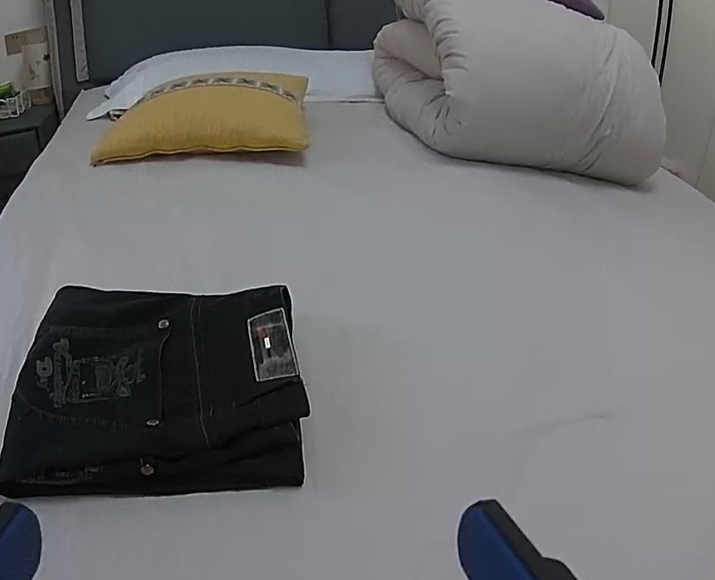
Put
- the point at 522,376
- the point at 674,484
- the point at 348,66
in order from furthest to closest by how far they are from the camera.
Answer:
the point at 348,66, the point at 522,376, the point at 674,484

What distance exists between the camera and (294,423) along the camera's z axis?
0.389 metres

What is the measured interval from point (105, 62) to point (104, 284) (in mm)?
1477

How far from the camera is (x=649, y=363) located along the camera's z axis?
0.547 metres

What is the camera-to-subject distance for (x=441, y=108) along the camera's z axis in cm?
98.2

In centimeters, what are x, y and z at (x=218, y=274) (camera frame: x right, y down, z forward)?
(-16.4, -2.0, 59.8)

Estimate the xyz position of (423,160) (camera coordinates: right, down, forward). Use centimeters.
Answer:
(14.2, -26.4, 102.9)

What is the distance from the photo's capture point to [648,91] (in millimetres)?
963

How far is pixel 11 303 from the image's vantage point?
51.1cm

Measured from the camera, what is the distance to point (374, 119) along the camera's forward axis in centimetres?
128.1

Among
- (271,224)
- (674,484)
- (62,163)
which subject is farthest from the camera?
(62,163)

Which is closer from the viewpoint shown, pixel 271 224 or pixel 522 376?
pixel 522 376

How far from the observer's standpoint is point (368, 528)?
33.7 centimetres

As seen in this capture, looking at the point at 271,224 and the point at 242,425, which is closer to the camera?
the point at 242,425

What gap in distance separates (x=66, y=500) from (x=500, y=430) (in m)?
0.366

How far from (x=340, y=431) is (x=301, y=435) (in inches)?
1.52

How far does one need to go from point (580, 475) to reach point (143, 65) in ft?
5.396

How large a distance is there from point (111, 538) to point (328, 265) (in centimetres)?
42.1

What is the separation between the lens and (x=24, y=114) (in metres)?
1.573

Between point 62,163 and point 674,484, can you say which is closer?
point 674,484

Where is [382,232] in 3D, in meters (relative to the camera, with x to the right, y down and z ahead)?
(0.037, -0.082, 0.733)

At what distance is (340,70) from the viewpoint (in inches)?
59.79

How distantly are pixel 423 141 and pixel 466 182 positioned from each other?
0.238 m
